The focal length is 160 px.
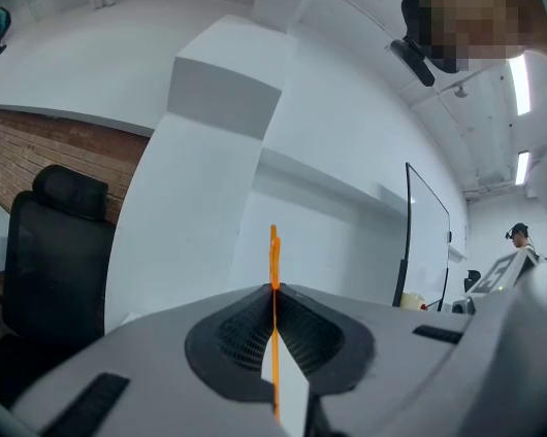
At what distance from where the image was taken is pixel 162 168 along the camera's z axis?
44.0 centimetres

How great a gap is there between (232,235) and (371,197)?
797 millimetres

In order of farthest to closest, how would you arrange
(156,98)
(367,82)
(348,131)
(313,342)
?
(367,82), (348,131), (156,98), (313,342)

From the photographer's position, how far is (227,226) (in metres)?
0.500

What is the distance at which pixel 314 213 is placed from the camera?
84.5cm

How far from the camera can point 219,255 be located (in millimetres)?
483

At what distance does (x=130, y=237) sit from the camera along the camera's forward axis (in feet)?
1.281

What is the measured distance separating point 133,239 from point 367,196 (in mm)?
1096

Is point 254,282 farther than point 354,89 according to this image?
No

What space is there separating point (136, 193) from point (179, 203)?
0.153 metres

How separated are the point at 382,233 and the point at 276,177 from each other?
92.4 cm

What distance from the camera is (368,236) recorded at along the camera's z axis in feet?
3.265

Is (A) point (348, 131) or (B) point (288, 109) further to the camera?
(A) point (348, 131)

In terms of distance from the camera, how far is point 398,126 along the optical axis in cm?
111.7

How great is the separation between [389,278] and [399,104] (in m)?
1.907

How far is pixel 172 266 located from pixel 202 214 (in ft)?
0.628

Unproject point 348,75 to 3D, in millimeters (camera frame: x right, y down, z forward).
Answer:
(628, -1178, 928)

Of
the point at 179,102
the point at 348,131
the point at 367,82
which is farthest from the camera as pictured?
the point at 367,82

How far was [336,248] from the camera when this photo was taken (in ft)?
2.907

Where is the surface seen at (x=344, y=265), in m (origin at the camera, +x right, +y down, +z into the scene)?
(0.436, 0.293, 0.901)

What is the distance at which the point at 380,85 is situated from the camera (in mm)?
1139

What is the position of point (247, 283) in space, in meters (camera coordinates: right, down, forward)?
(-0.122, 0.308, 0.696)

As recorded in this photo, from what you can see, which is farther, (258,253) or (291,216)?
(291,216)
